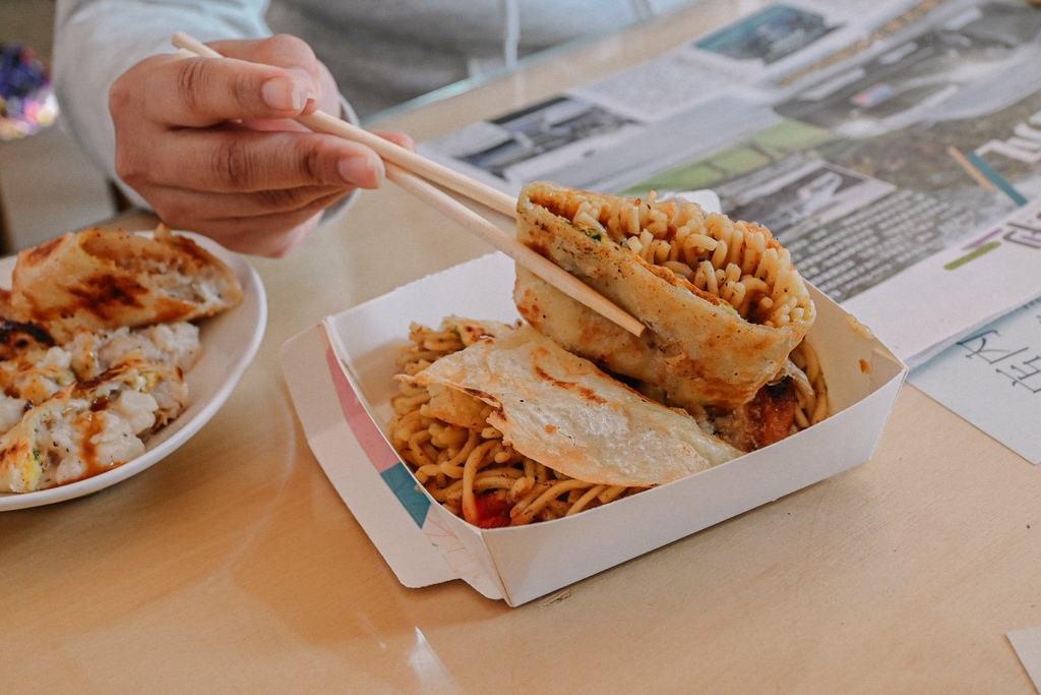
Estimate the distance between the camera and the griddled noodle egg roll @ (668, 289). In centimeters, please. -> around 34 cm
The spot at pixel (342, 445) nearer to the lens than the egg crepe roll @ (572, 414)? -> no
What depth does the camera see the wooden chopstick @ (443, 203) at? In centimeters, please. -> around 39 cm
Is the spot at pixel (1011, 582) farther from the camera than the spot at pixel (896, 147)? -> no
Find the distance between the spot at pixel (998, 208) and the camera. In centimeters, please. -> around 49 cm
